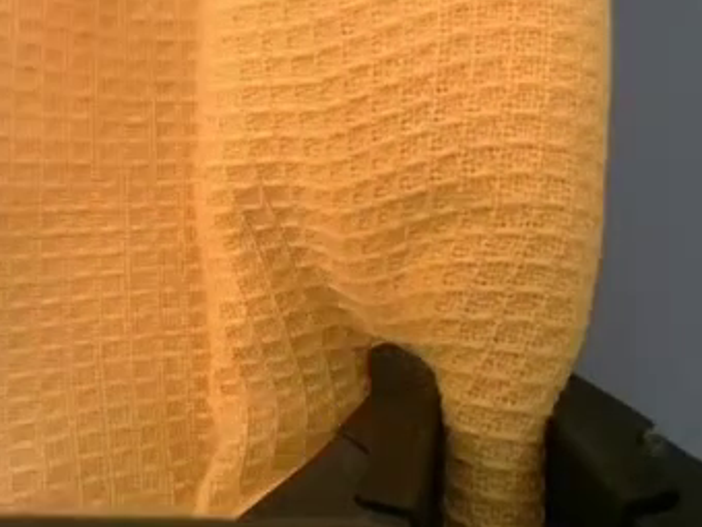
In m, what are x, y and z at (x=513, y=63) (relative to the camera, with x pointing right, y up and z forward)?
(0.020, 0.025, 0.083)

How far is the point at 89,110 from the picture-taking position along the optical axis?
0.112 meters

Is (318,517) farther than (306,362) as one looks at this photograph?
No

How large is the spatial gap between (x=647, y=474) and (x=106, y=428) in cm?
8.1

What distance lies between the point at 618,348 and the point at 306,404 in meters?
0.054

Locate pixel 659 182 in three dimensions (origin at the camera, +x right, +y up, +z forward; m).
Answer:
(0.054, 0.014, 0.113)

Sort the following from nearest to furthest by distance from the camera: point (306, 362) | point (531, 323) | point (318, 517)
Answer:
point (318, 517)
point (531, 323)
point (306, 362)

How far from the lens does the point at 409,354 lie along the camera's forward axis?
98 millimetres

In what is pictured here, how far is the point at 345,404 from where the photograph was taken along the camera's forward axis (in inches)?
4.05

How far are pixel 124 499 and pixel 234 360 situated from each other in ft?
0.093

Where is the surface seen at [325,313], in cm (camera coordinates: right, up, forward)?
(-0.4, -0.8, 10.3)

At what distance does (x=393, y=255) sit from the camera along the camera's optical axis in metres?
0.092

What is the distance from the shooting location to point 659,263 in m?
0.112

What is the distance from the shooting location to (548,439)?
0.257ft

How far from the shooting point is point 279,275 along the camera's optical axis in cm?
10.3

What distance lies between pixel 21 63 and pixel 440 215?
2.77 inches

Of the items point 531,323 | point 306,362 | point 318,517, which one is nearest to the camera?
point 318,517

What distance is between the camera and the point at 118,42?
113mm

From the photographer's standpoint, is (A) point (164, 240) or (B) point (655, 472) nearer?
(B) point (655, 472)

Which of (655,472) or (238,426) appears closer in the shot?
(655,472)

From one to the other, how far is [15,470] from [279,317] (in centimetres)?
4.7

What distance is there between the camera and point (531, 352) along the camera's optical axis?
8.0cm

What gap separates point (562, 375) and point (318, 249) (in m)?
0.039
